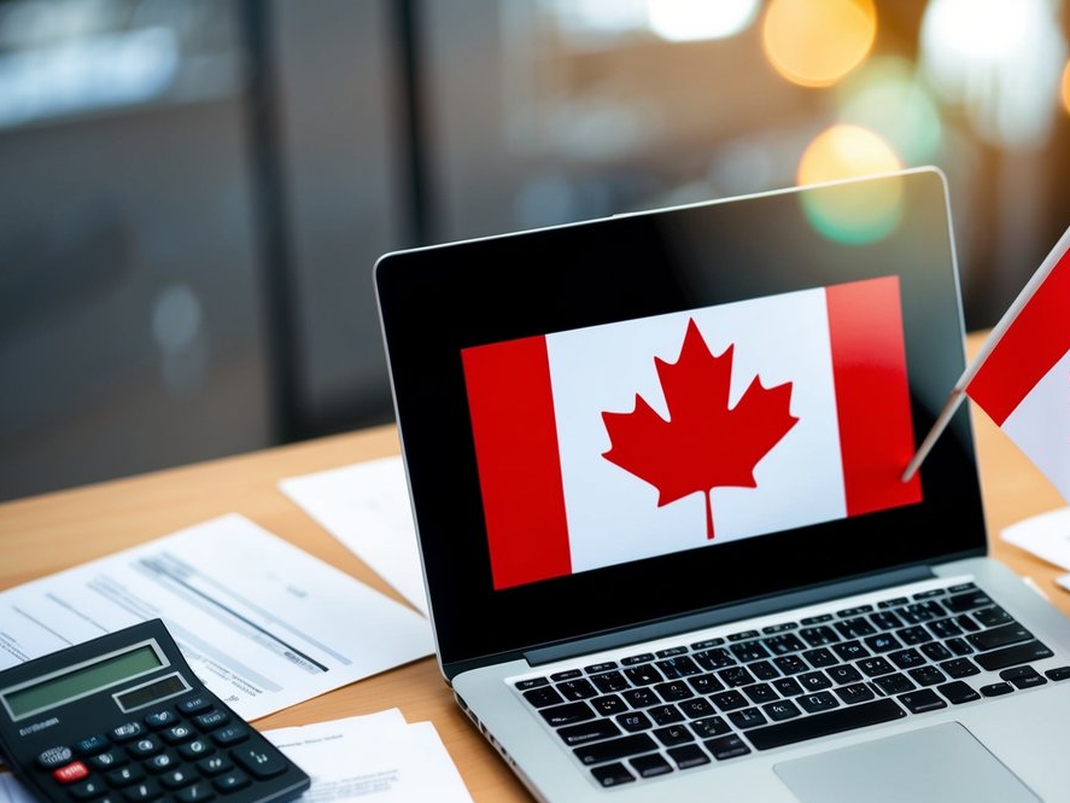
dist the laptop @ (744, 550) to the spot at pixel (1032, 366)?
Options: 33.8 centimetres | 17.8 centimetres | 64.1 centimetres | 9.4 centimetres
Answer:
17.8 centimetres
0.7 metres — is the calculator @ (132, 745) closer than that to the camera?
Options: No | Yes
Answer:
No
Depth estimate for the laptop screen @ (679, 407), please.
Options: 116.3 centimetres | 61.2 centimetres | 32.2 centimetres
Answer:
116.3 centimetres
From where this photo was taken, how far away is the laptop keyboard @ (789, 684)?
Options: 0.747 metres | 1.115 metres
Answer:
1.115 metres
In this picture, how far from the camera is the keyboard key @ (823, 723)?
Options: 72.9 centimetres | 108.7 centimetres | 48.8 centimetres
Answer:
108.7 centimetres
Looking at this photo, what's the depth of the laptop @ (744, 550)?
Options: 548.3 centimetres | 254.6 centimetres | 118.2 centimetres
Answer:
118.2 centimetres
